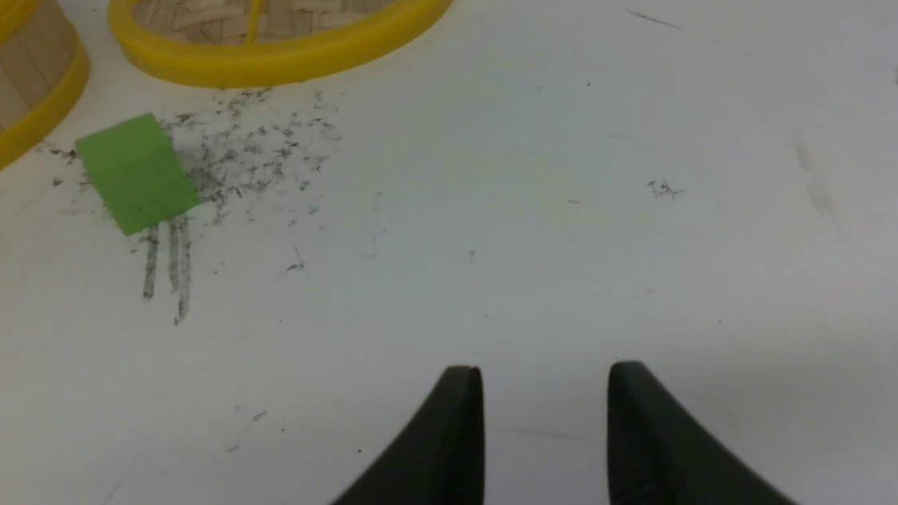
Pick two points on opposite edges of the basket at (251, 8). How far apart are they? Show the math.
Physical size: about 18.0 cm
Edges: (109, 9), (445, 9)
Size in pixels = 445 - 109 = 336 px
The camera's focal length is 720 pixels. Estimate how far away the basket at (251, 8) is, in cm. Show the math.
Depth = focal length * physical size / size in pixels = 720 * 18.0 / 336 = 38.6 cm
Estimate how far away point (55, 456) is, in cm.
21.5
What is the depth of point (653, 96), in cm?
32.2
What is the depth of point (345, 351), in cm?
23.4
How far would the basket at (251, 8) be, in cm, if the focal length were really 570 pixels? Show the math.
Depth = focal length * physical size / size in pixels = 570 * 18.0 / 336 = 30.5 cm
